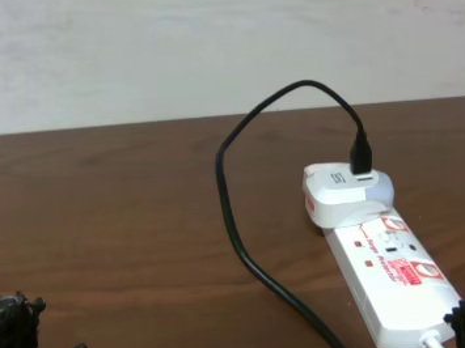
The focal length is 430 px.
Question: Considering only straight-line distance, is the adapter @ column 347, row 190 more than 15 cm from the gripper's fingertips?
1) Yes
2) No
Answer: 1) Yes

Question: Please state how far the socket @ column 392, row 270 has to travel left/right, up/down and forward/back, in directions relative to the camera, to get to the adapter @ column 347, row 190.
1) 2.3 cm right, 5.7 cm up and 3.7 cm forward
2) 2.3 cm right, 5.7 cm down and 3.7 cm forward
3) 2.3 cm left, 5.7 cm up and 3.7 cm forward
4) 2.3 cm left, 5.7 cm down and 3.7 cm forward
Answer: 3) 2.3 cm left, 5.7 cm up and 3.7 cm forward

